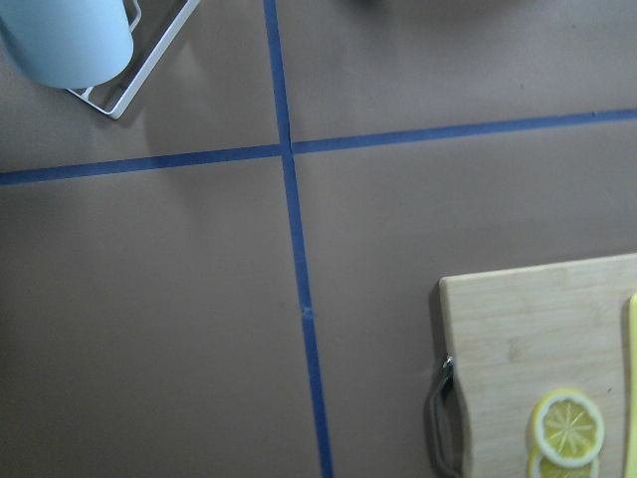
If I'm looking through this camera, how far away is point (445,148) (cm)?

39.3

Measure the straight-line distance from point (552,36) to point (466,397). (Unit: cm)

31.7

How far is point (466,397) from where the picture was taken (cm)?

37.2

